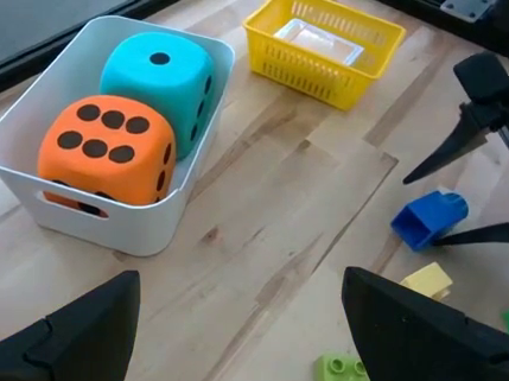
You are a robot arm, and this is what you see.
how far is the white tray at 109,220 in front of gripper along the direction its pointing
approximately 15.2 centimeters

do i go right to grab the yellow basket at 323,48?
yes

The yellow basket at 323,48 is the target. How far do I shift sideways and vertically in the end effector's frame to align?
right 11.5 centimeters, then up 8.7 centimeters

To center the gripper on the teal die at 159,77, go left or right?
left

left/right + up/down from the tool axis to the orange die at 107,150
left 7.8 centimeters, then up 1.0 centimeters

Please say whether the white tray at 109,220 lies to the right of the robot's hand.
no

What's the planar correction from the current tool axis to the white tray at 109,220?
left 7.8 centimeters, then down 3.7 centimeters

